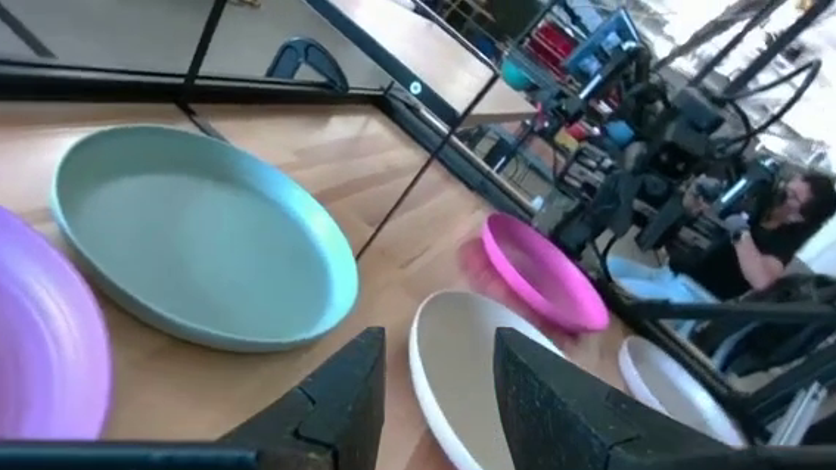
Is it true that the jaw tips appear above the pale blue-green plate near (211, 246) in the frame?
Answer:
No.
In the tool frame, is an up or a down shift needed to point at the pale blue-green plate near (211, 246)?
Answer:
Down.
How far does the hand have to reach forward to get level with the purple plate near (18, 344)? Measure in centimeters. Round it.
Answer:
Roughly 6 centimeters.
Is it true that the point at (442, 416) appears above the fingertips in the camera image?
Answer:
No.
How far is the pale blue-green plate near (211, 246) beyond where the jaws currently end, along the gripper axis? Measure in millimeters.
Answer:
Roughly 190 millimeters.
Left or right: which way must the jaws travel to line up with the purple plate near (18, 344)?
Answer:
Left.
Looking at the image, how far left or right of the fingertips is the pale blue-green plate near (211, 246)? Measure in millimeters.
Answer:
Left: 132 millimeters.
